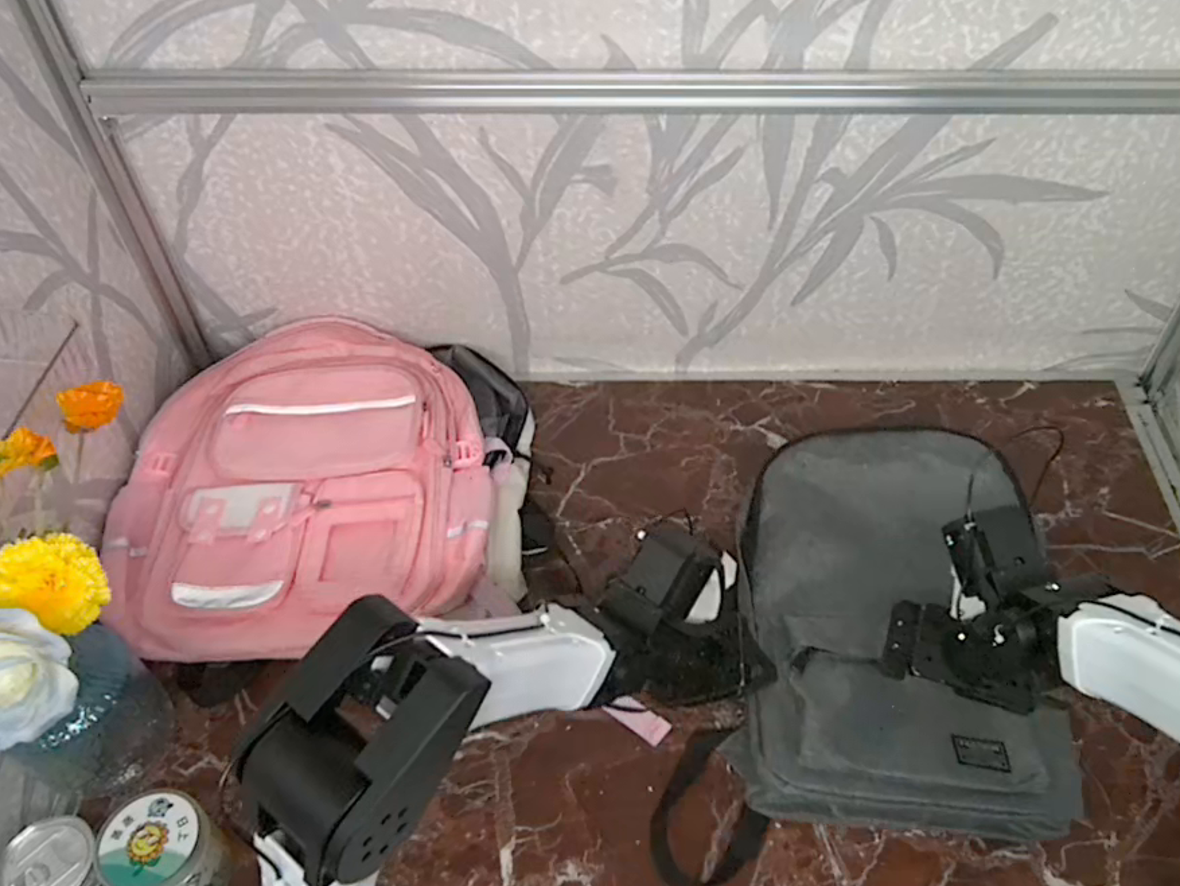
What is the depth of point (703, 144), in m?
1.033
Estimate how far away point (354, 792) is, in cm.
50.6
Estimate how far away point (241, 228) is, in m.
1.104
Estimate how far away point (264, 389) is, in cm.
112.9
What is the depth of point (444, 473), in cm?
104.9
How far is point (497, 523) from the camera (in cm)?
104.4
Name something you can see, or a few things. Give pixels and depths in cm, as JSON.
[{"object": "green labelled tin can", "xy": [163, 853], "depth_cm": 78.2}, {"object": "yellow artificial flower", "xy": [58, 576], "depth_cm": 68.3}, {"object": "silver tin can", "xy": [50, 865], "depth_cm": 80.9}, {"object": "teal glass vase", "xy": [117, 726], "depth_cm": 95.2}, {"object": "small orange artificial flower", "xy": [92, 403], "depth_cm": 75.1}]
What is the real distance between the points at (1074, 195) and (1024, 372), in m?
0.259
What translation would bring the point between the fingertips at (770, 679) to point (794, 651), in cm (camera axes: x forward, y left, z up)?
1.6, -2.5, 2.4
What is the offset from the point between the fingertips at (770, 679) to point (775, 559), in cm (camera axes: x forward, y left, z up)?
8.3, -1.6, 10.5
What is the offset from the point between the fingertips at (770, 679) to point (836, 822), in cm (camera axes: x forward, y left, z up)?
-5.9, -5.1, -11.3
